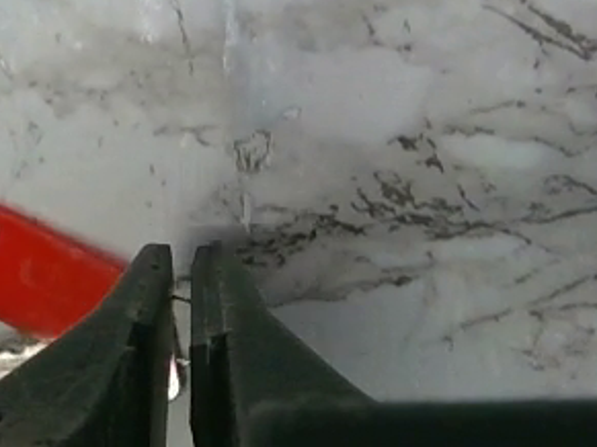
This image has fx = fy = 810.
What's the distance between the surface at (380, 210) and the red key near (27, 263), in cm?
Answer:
7.1
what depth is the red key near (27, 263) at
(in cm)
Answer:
16.0
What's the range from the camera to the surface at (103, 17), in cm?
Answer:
15.2
